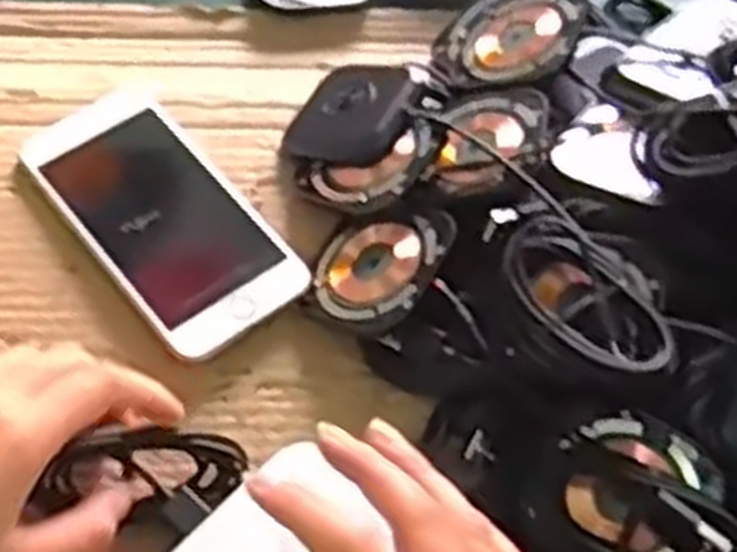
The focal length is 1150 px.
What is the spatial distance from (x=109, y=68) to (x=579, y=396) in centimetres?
27.3

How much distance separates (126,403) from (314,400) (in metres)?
0.085

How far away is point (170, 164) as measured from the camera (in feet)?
1.645

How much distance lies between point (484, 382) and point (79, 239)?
182 millimetres

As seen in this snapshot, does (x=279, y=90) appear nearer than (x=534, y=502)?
No

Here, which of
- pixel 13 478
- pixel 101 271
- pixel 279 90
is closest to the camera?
pixel 13 478

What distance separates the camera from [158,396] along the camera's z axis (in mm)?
416

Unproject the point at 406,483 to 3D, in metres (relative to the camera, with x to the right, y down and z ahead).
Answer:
(0.012, 0.065, 0.364)

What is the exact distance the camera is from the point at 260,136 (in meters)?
0.524

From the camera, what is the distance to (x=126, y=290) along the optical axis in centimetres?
46.9

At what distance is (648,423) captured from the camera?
426 millimetres

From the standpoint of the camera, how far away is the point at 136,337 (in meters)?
0.463

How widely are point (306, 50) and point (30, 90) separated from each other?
0.441 feet

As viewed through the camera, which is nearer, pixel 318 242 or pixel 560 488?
pixel 560 488

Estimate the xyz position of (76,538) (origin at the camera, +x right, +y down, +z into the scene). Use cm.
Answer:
(-9.7, 8.7, 38.1)

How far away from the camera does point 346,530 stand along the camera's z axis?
0.331 metres

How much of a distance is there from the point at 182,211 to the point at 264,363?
0.249 ft

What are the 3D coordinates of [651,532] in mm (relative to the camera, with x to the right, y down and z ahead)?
(99, 90, 413)

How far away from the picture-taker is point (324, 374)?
46.5 cm

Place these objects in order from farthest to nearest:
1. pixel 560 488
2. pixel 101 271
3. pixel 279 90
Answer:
1. pixel 279 90
2. pixel 101 271
3. pixel 560 488

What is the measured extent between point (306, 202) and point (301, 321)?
58 millimetres

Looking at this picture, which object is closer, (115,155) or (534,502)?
(534,502)

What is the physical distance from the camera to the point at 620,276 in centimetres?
42.7
